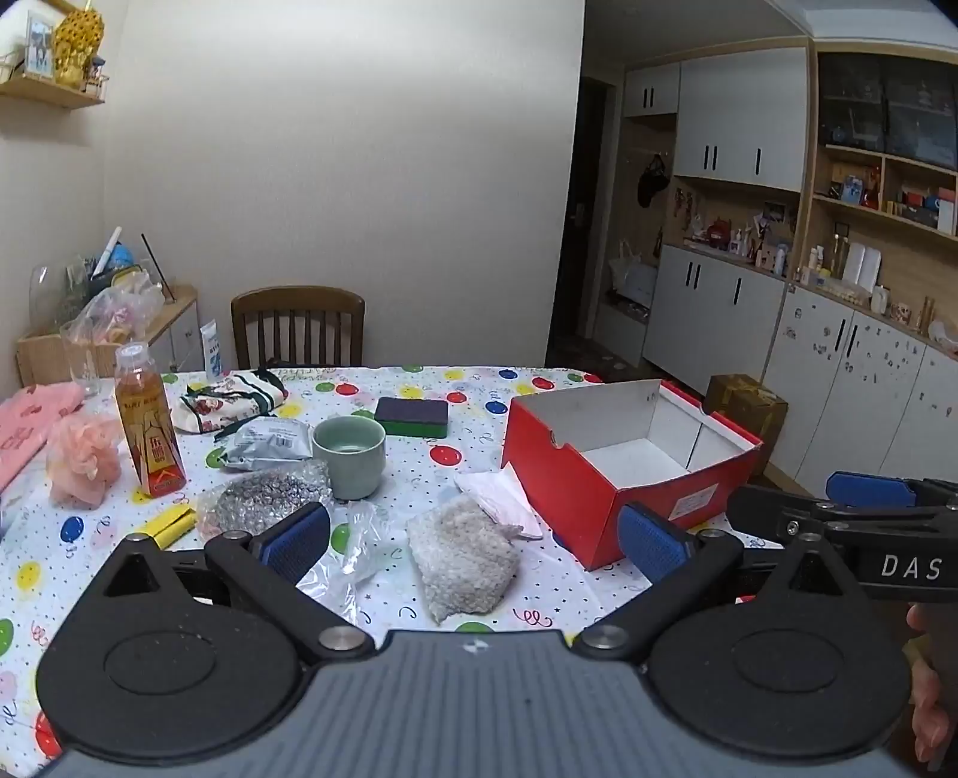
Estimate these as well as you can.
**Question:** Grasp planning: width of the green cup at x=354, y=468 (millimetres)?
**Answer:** 76 millimetres

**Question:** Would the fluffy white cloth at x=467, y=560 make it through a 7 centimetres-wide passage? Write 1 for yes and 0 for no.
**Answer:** 0

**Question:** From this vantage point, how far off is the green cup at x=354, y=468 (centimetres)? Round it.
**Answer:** 46 centimetres

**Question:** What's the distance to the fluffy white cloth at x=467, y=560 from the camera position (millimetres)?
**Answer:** 382 millimetres

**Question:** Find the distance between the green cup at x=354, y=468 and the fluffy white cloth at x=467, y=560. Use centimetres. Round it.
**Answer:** 16 centimetres

